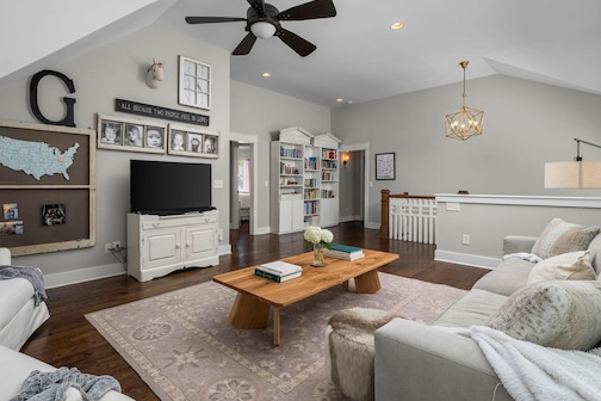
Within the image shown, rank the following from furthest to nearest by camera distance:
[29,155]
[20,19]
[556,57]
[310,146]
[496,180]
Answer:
1. [310,146]
2. [496,180]
3. [556,57]
4. [29,155]
5. [20,19]

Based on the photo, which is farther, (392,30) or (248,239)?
(248,239)

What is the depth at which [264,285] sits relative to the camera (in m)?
2.17

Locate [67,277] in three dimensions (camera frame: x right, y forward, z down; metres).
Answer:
(-2.51, 3.19, 0.82)

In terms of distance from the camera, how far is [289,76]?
5.61m

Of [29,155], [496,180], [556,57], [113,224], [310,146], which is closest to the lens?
[29,155]

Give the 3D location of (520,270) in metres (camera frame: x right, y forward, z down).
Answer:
(1.62, 2.36, 0.51)

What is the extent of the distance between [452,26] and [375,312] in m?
3.85

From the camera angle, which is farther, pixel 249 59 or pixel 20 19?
pixel 249 59

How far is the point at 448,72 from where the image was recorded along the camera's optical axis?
5.53m

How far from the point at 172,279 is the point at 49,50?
2.46 m

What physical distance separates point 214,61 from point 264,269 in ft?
11.0

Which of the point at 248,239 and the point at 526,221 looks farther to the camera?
the point at 248,239

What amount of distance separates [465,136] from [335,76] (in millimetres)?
2795

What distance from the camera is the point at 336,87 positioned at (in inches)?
248

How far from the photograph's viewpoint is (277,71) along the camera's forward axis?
209 inches

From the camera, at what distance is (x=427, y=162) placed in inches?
263

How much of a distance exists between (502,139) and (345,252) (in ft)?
15.7

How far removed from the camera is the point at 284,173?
6.65m

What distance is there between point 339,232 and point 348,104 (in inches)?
130

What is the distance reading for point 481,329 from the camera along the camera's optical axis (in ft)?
3.52

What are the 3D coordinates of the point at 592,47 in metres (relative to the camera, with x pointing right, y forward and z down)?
(3.85, 4.09, -2.05)

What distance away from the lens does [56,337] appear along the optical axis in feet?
7.03
